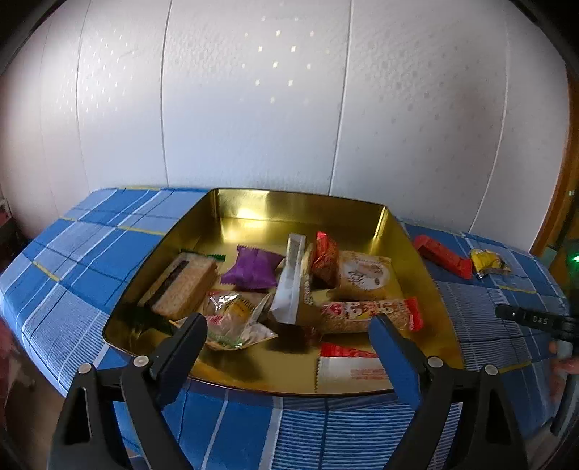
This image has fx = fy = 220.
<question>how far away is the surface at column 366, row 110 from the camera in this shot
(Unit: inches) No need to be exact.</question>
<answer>13 in</answer>
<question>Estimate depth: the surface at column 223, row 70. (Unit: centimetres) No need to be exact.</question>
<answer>31 cm</answer>
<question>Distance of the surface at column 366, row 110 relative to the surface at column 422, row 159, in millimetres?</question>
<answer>156 mm</answer>
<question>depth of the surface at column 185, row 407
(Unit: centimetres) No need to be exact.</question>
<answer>13 cm</answer>
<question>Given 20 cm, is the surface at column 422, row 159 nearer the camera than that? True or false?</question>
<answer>false</answer>
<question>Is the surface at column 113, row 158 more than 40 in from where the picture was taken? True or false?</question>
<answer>false</answer>
